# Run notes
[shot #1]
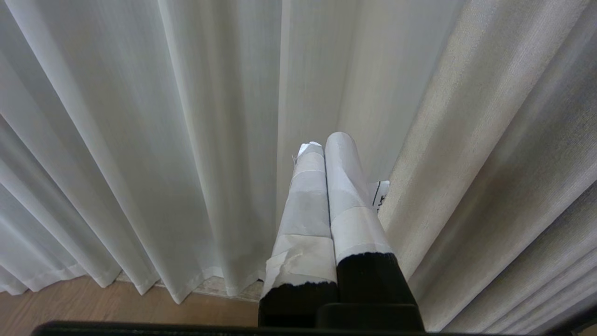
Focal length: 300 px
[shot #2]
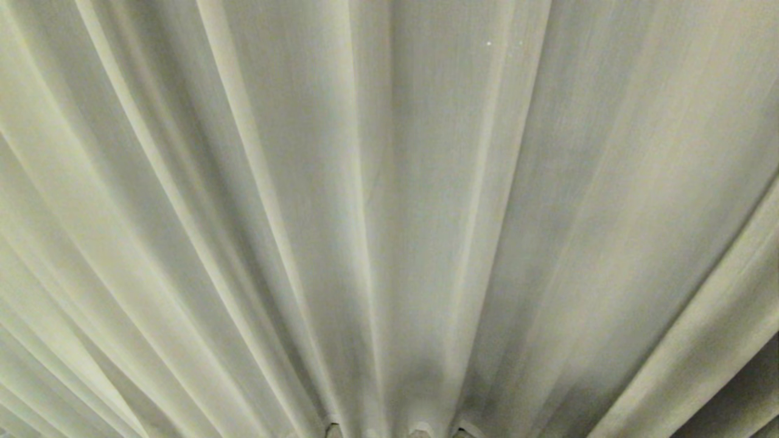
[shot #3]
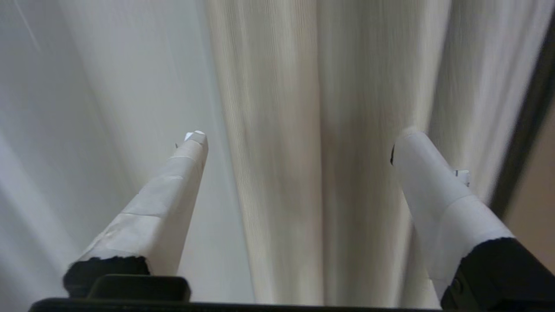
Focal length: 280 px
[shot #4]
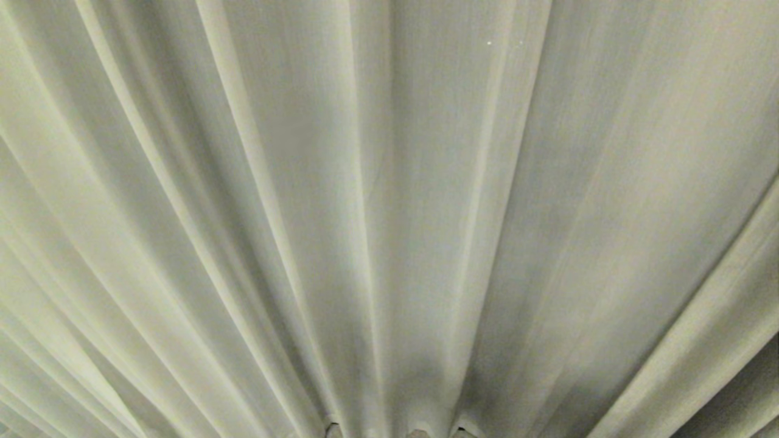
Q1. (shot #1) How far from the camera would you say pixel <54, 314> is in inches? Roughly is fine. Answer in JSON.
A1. {"estimate_in": 39}

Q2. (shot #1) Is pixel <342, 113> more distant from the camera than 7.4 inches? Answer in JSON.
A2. {"estimate": true}

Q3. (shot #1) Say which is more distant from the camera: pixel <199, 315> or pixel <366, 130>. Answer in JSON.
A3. {"estimate": "pixel <199, 315>"}

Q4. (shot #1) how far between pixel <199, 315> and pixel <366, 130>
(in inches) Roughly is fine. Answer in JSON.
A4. {"estimate_in": 35}

